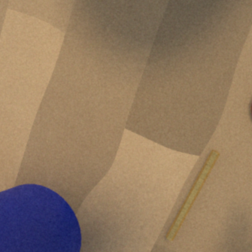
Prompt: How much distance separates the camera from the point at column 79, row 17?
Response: ~19.7 centimeters

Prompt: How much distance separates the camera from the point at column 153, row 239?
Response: ~20.7 centimeters

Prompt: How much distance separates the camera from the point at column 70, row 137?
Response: ~21.1 centimeters

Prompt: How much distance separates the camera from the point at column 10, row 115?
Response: ~21.9 centimeters

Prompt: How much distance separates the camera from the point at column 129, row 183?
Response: ~20.5 centimeters

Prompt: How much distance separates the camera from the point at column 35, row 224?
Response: ~18.4 centimeters

